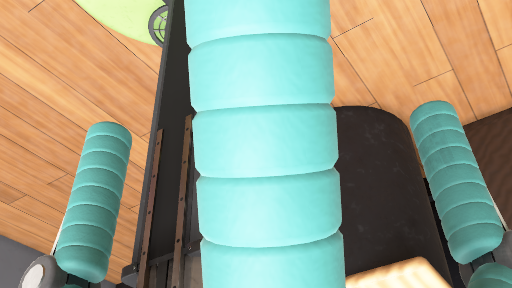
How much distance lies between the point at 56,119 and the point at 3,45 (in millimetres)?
331

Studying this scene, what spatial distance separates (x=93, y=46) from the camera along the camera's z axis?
4.719ft

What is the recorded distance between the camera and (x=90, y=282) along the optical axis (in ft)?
0.416

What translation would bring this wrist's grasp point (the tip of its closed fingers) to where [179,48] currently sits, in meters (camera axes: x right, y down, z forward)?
(-0.137, -0.143, 0.729)

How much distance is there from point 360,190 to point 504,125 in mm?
614

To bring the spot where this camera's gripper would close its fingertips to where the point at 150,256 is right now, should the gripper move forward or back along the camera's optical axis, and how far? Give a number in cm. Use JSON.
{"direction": "forward", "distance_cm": 48.5}

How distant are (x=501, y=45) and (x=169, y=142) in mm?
1190

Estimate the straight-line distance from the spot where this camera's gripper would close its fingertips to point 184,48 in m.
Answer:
0.743

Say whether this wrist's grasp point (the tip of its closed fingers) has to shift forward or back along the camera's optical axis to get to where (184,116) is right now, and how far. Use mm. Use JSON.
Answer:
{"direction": "forward", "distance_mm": 607}

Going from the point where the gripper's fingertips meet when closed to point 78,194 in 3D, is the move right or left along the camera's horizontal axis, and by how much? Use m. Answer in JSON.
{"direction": "left", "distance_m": 0.051}

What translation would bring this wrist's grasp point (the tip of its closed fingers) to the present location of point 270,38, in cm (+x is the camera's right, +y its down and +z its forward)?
(-0.1, 1.6, -9.0)

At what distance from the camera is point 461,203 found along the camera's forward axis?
12.4cm

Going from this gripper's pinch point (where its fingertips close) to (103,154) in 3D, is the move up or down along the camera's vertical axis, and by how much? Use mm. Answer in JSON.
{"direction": "down", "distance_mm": 28}

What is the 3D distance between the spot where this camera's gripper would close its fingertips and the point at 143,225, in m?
0.563

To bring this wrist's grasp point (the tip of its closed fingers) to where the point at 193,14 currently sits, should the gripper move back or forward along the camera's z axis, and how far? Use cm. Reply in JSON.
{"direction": "back", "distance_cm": 8.7}

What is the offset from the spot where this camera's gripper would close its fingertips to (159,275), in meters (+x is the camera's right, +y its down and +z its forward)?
(-0.120, 0.185, 0.461)

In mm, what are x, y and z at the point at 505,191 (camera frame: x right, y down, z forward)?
(794, 151, 1548)

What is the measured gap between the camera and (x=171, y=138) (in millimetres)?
727

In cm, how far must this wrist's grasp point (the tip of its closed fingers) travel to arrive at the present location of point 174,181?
55.5

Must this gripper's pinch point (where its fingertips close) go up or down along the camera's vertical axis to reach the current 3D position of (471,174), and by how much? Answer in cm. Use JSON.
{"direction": "down", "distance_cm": 3.3}
